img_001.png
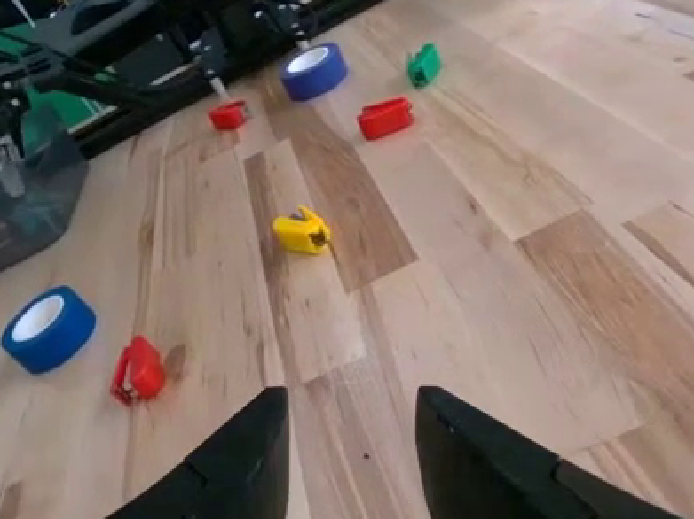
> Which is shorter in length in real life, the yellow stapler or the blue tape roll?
the yellow stapler
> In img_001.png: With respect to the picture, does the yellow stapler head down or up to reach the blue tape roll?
down
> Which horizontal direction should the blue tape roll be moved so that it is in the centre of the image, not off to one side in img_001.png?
right
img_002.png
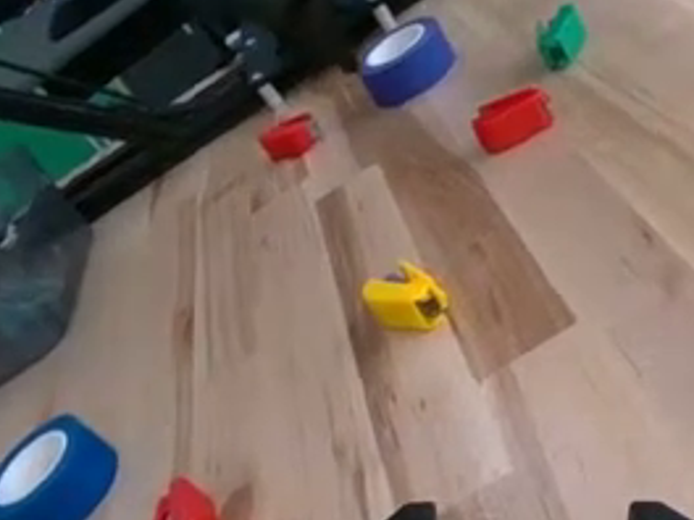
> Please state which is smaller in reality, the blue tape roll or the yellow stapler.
the yellow stapler
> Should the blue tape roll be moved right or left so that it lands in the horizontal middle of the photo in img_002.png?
right
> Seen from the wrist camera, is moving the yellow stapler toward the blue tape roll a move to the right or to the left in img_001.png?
left
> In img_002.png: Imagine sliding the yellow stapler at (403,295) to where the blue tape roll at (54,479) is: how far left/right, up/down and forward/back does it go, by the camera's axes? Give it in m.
0.161 meters left, 0.080 meters down and 0.031 meters forward
